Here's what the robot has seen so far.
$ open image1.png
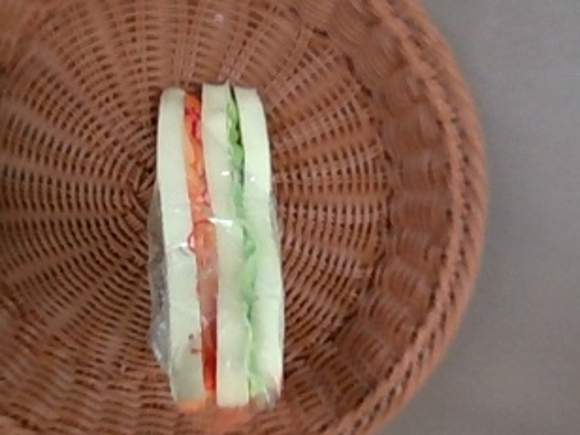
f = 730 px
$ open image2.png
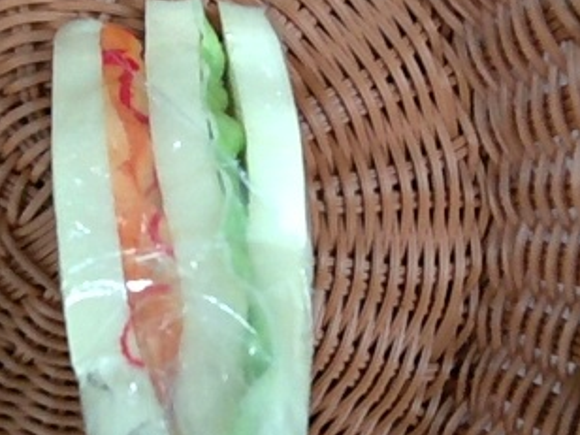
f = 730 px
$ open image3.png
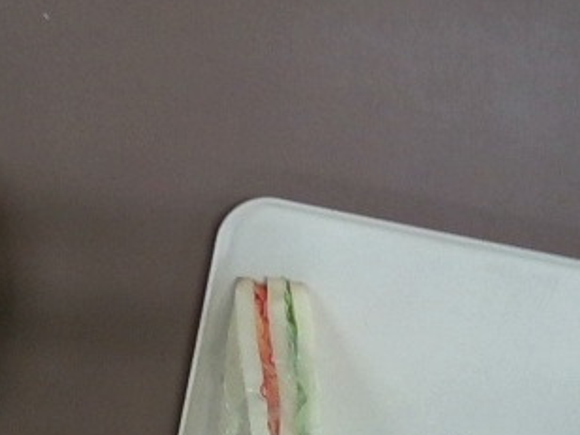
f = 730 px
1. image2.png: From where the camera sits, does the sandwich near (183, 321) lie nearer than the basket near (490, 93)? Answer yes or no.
yes
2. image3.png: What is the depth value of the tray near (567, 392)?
50.8 centimetres
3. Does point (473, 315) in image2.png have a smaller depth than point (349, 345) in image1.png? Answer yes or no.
yes
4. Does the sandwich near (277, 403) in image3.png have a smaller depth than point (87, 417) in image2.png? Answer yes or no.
no
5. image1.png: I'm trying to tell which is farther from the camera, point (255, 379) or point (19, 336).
point (19, 336)
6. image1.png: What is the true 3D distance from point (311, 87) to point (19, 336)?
20.4 centimetres
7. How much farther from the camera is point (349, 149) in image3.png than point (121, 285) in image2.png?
35.4 centimetres
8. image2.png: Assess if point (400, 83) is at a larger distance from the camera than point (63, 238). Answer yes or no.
yes
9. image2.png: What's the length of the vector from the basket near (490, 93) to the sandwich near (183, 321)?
10.5 centimetres
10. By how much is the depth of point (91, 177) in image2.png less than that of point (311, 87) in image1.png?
22.3 centimetres
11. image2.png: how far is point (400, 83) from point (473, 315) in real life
6.8 centimetres
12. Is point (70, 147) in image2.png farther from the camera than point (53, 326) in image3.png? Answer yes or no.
no
